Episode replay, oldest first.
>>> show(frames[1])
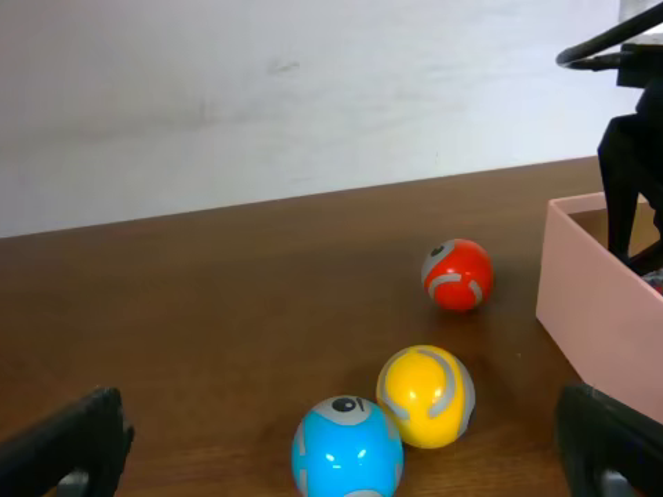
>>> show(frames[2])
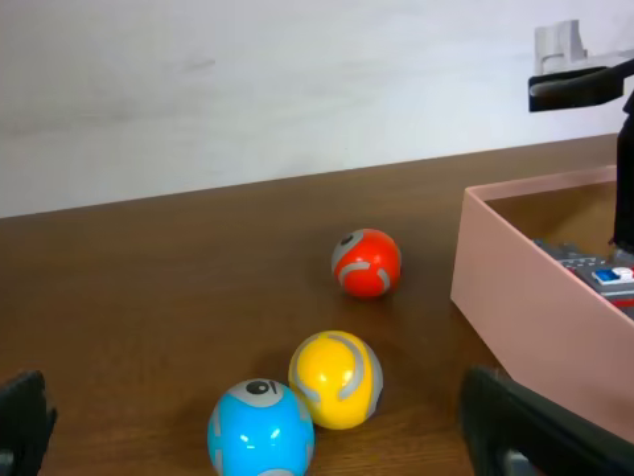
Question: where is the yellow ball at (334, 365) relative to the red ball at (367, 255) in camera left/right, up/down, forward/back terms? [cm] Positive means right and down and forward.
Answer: (-4.4, 6.0, -10.0)

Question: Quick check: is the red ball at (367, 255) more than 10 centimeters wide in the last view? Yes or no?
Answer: no

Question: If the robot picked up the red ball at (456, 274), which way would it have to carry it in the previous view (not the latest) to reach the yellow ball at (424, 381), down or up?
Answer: down

